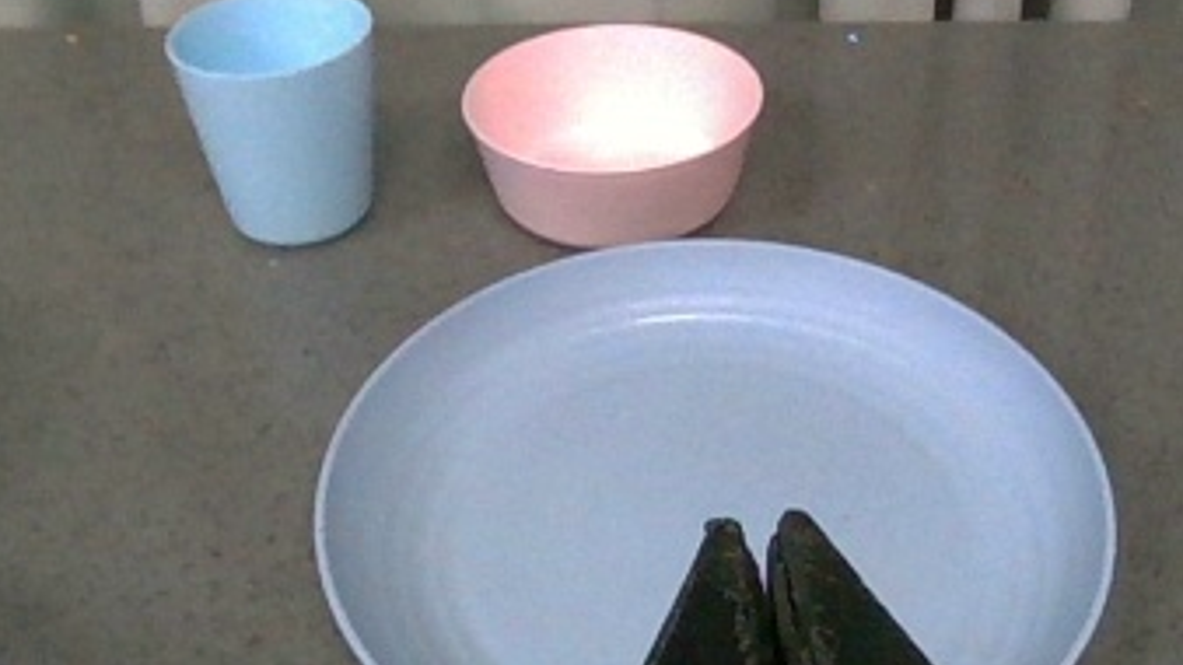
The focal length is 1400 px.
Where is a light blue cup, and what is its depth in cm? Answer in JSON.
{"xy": [306, 110], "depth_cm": 51.9}
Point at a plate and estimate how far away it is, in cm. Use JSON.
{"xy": [523, 477], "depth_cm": 43.6}
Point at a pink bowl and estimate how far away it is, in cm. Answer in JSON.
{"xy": [610, 127], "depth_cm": 61.6}
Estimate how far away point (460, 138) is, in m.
0.636
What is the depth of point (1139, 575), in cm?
40.5
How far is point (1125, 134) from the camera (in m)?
0.629
